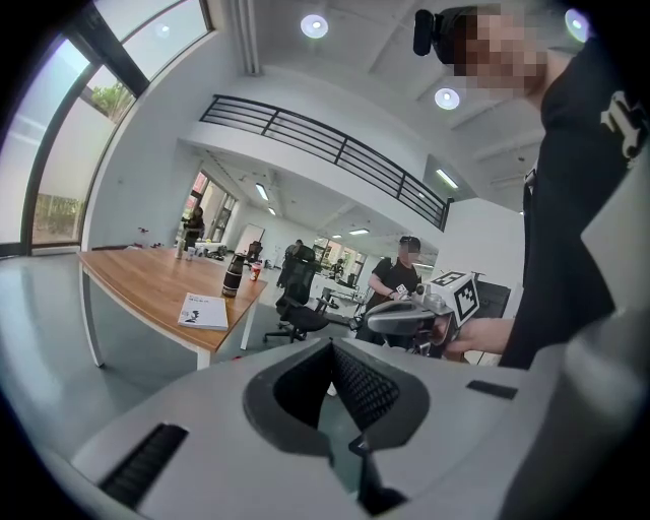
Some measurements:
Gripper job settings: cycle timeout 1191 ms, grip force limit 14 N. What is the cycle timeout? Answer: 1191 ms
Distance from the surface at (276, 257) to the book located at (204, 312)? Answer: 20.3 ft.
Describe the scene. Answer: A fisheye view shows a bright, white-walled office with a railed upper level and large windows. A wooden table stands on the left, with an office chair behind it. A person in dark clothes stands close by on the right, and other people are further back.
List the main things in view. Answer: Table, book, bottle, red cup, office chair, people, railing, windows, ceiling lights
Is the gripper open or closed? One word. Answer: Open
